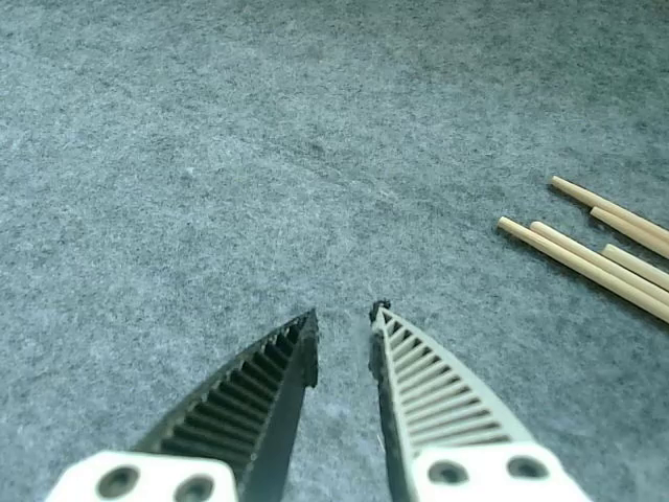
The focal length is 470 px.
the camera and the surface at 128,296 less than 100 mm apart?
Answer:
nope
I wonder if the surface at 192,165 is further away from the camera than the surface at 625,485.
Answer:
yep
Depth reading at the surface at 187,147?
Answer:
226 mm
